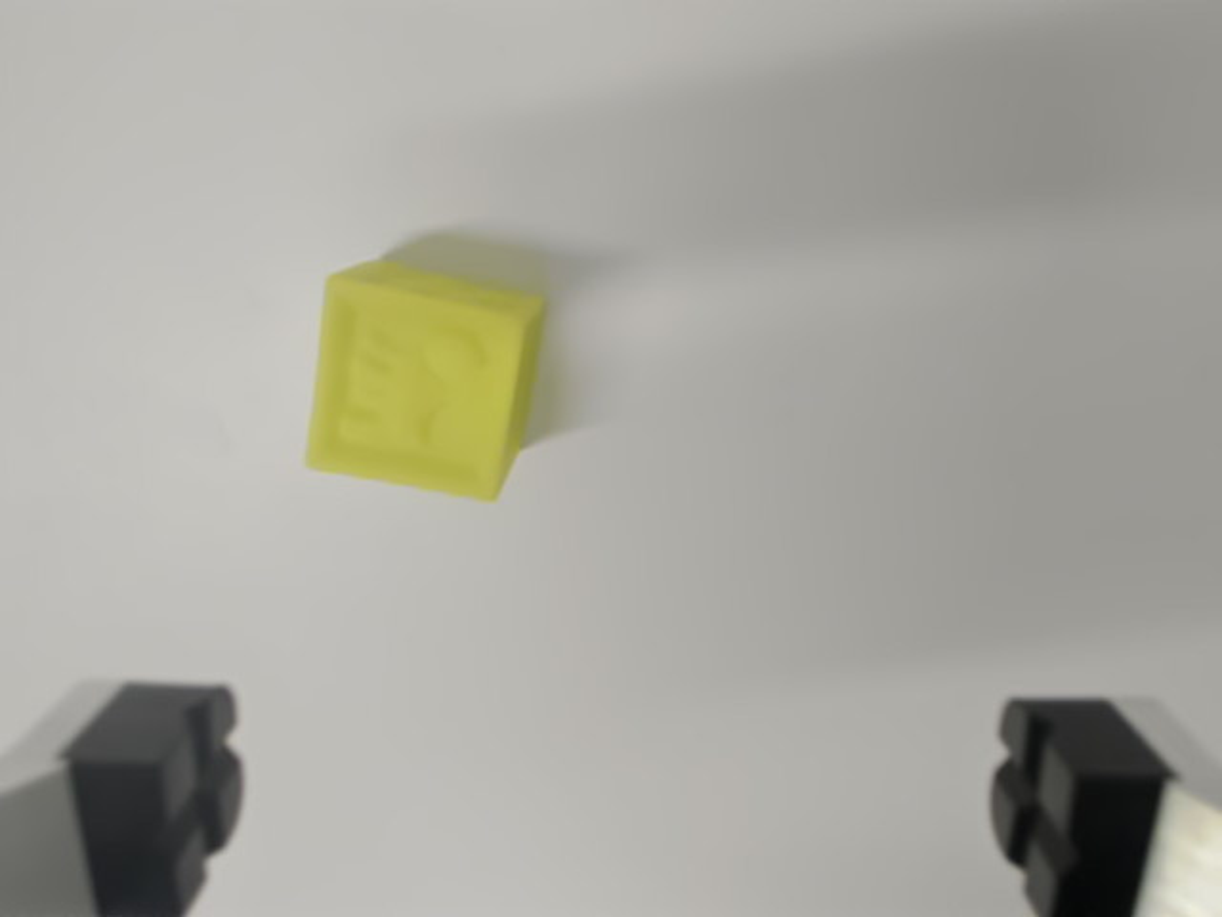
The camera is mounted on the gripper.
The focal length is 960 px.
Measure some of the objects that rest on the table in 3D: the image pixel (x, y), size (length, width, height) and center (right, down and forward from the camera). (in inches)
1. yellow cube: [426, 379], [2.3, 2.2, 2.0], [-2.1, -1.0, 11.6] in

